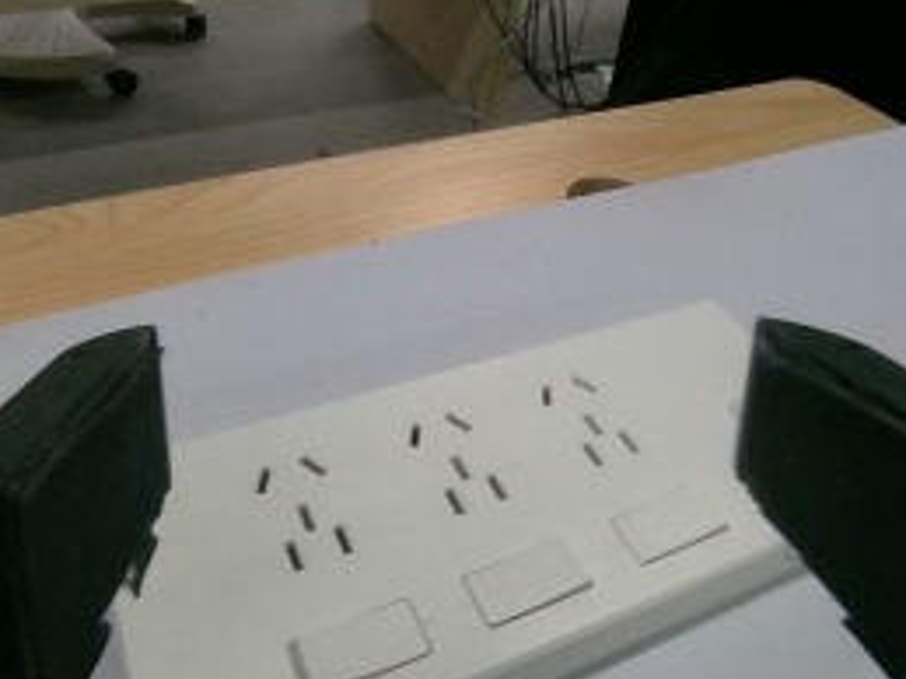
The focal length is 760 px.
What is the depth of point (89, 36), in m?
1.61
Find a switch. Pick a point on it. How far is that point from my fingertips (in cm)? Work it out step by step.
Where the fingertips would meet: pixel (440, 372), depth: about 11.4 cm
Switch: pixel (344, 652), depth: about 16.6 cm
Forward = object depth - fingertip depth = 16.6 - 11.4 = 5.2 cm
Right of the fingertips: about -1.6 cm
Down from the fingertips: about 6.5 cm
Straight-line distance = sqrt(forward^2 + right^2 + down^2) = sqrt(5.2^2 + (-1.6)^2 + 6.5^2) = 8.5 cm
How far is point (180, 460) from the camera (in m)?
0.20
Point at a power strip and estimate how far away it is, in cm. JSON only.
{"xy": [442, 537], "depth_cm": 19.0}
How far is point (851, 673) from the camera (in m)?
0.20
